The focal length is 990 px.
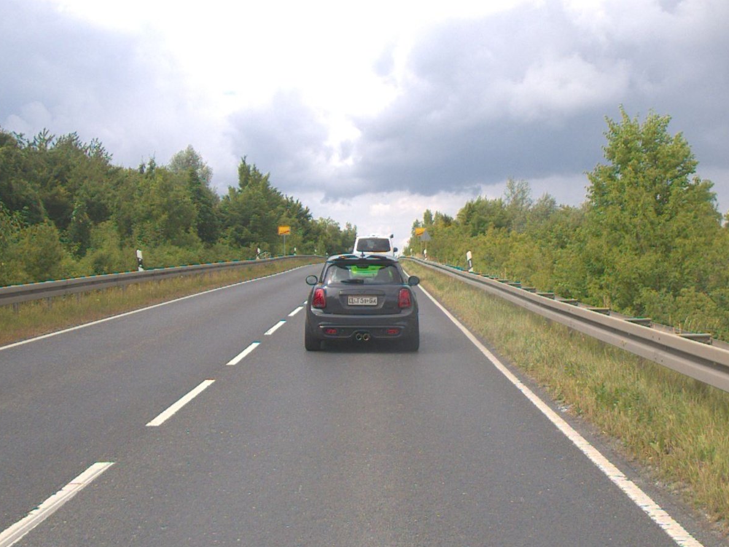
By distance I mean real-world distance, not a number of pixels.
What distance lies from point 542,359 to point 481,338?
13.6 feet

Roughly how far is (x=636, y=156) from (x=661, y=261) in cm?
421

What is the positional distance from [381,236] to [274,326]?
2533cm

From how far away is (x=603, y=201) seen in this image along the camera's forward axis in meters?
21.7

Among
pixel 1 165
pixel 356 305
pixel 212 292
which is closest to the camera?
pixel 356 305

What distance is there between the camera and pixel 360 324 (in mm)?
14207

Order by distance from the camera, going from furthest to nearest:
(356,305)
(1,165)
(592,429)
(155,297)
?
(1,165)
(155,297)
(356,305)
(592,429)

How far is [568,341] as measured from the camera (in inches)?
516

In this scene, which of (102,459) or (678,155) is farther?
(678,155)

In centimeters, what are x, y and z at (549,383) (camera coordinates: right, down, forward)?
(212, 120, 1134)

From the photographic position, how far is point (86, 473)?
6845mm

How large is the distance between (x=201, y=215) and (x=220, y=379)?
157 feet

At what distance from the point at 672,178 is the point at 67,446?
545 inches

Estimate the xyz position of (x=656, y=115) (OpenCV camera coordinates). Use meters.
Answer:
(6.46, -3.33, 21.72)

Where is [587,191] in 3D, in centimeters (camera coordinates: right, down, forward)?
(497, -174, 2199)

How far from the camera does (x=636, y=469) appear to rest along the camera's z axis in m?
7.08

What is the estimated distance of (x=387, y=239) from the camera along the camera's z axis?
42.1 m

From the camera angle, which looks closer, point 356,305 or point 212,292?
point 356,305

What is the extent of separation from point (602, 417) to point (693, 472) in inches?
88.3

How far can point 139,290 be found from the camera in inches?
1093

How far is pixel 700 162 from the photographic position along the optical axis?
21127mm

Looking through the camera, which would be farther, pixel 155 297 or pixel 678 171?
pixel 155 297

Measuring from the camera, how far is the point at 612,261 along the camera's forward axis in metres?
17.9
